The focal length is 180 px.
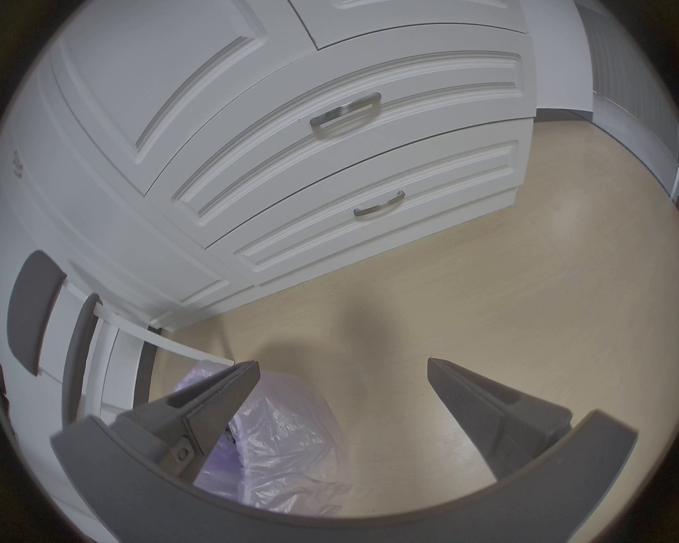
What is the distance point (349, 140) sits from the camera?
0.249 meters

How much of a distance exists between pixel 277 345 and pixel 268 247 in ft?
0.892

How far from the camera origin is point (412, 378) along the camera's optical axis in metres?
0.308

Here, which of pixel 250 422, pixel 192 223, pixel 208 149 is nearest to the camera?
pixel 250 422

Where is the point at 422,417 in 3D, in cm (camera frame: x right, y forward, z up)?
(15.1, 26.1, -26.7)

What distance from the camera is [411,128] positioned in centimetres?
23.9

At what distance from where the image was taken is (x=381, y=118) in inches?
8.91

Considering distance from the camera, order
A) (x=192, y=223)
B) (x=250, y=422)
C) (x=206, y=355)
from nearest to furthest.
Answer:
(x=250, y=422), (x=192, y=223), (x=206, y=355)

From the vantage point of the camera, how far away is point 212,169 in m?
0.246

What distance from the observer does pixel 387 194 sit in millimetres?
338

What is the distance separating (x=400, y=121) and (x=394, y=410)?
0.503 m

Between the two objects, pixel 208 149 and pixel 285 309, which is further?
pixel 285 309

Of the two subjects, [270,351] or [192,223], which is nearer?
[192,223]

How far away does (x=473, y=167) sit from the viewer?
0.966 feet

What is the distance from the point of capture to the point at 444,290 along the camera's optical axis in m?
0.374

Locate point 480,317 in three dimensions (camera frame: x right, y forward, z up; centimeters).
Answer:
(28.6, 31.0, -9.4)

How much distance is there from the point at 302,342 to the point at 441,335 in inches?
12.98

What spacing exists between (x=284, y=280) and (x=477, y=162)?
571 mm

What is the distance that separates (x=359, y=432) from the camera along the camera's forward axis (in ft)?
0.938

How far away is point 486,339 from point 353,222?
1.194 feet

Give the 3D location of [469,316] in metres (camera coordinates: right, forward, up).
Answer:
(0.266, 0.322, -0.092)

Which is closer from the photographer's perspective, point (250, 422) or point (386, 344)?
point (250, 422)

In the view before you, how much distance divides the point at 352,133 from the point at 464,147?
0.718 ft
